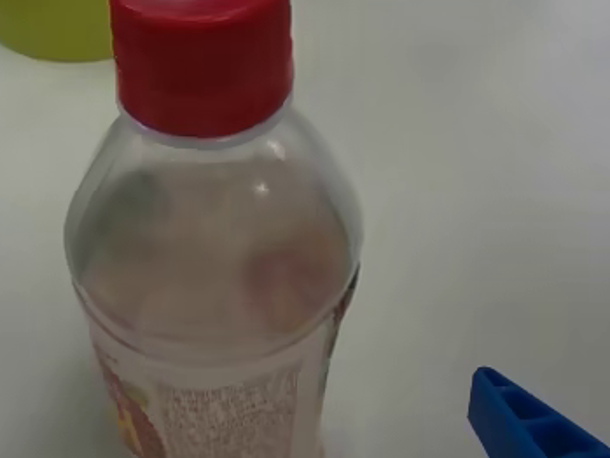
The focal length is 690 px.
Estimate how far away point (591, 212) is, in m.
0.35
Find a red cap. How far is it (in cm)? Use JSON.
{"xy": [200, 37], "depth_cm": 10.3}
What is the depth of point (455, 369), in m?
0.29
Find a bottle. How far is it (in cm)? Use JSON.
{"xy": [215, 266], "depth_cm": 13.3}
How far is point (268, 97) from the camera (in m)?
0.12
